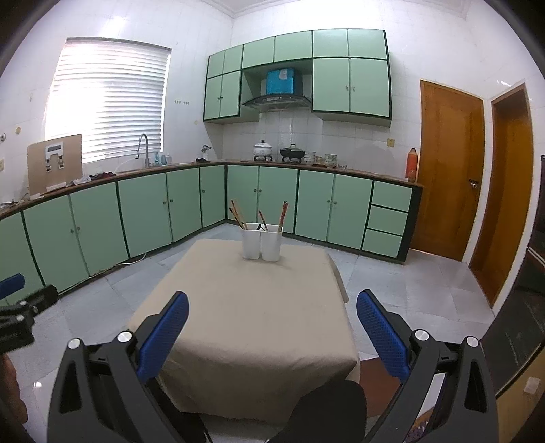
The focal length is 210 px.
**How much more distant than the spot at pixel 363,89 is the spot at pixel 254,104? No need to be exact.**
57 centimeters farther.

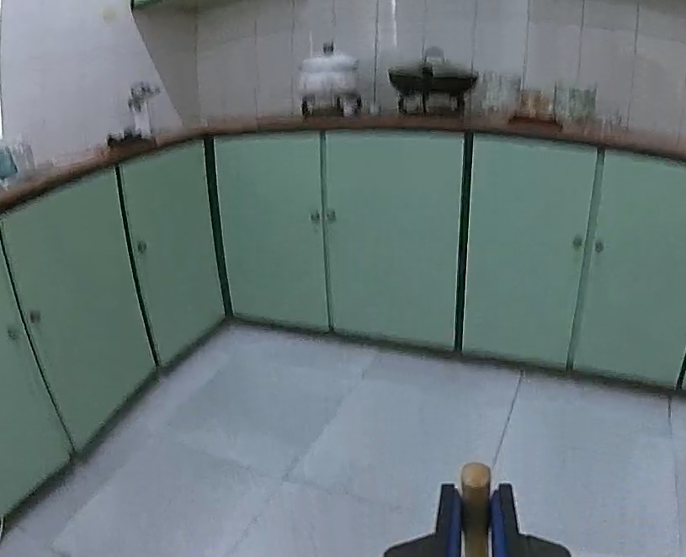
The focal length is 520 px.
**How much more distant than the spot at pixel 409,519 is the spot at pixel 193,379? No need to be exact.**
66 centimeters farther.

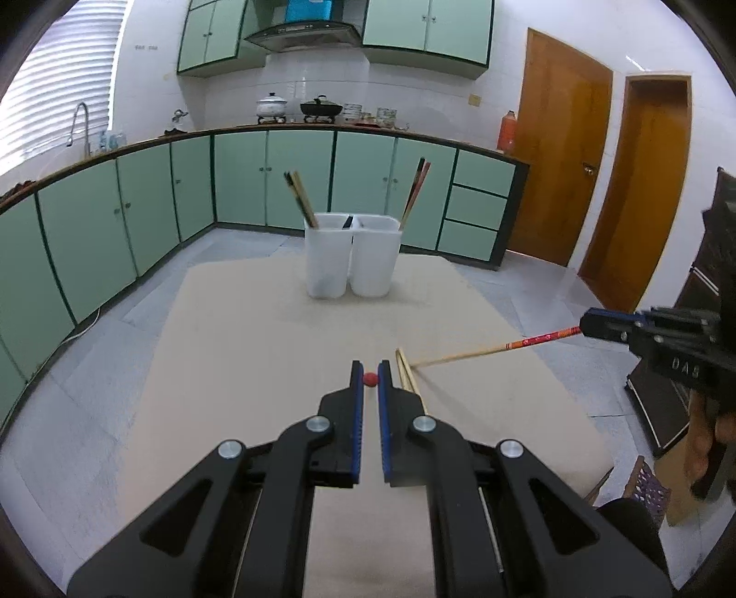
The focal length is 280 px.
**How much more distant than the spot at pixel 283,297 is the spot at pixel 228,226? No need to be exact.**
150 centimeters farther.

